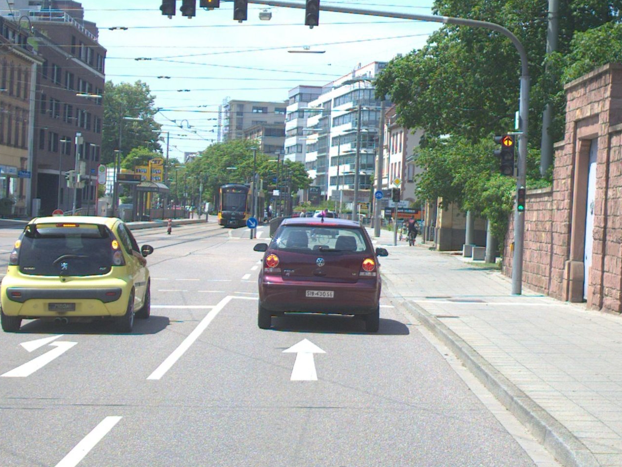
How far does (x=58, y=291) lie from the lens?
20.7 metres

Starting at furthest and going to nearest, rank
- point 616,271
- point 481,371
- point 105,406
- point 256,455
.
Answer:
point 616,271 > point 481,371 > point 105,406 > point 256,455

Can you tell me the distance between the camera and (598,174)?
2975 centimetres

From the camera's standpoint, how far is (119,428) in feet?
39.1

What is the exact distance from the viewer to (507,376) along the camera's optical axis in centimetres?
1483

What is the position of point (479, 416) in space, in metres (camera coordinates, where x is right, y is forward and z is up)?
(1.30, 12.92, -1.40)

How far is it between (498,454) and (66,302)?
35.7 ft

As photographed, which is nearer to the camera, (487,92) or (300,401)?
(300,401)

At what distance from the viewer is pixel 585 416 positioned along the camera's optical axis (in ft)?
39.0

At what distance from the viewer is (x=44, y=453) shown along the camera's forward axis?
35.0 feet

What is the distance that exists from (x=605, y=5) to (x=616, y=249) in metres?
17.1

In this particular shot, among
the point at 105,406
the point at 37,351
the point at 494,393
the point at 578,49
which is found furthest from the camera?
the point at 578,49

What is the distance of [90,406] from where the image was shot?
13227 mm

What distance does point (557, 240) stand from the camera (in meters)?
34.4

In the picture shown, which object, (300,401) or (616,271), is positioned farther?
(616,271)

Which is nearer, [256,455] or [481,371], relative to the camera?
[256,455]

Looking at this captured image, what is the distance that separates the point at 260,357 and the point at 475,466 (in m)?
7.62

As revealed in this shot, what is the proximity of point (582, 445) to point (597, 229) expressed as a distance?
1970 cm

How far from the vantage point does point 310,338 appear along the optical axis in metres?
20.1

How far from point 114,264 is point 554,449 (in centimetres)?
1059

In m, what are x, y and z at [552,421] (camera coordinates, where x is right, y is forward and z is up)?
(1.68, 11.67, -1.30)

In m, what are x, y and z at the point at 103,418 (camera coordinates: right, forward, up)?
(-1.54, 12.52, -1.36)

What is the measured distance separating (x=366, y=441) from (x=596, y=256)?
1906cm
